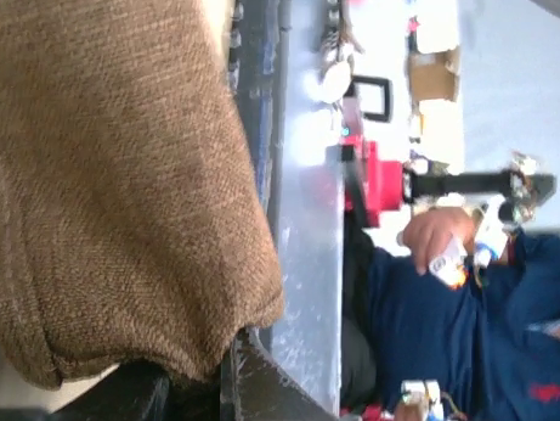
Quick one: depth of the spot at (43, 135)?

Somewhere near 94 mm.

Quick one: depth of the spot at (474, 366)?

Somewhere near 913 mm.

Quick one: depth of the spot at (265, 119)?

Somewhere near 380 mm.

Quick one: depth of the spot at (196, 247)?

Somewhere near 99 mm.

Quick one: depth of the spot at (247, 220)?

Somewhere near 105 mm.

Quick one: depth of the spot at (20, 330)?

Somewhere near 93 mm.

